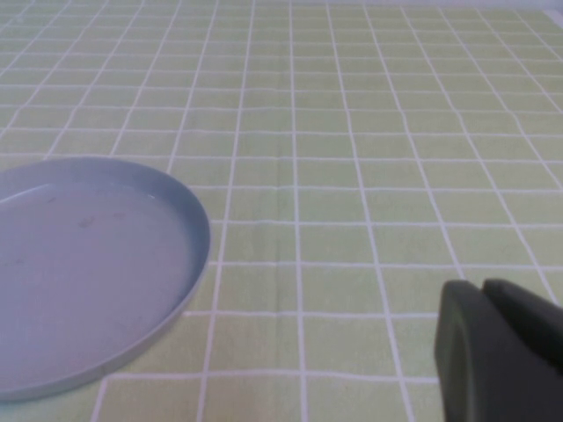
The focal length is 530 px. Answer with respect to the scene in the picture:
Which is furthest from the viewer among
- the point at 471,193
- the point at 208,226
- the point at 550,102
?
the point at 550,102

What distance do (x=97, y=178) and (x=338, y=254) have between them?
0.188 metres

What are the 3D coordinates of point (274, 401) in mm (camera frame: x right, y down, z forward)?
(-3, 88, 263)

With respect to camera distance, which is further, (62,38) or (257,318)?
(62,38)

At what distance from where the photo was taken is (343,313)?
30.7cm

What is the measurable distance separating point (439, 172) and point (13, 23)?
568 mm

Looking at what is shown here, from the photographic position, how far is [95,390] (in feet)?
0.877

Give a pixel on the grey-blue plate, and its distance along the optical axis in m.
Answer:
(88, 265), 0.335 m

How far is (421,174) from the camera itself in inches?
16.50

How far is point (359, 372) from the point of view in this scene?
277 mm

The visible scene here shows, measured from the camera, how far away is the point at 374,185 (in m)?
0.408

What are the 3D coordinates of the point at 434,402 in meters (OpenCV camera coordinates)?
(0.075, 0.088, 0.263)

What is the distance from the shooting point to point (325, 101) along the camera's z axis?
0.517 m

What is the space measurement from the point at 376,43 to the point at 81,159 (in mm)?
390

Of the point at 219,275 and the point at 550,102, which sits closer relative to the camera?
the point at 219,275

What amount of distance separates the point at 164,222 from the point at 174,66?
272 millimetres

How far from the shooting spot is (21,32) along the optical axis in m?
0.650

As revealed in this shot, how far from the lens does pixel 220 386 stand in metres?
0.270
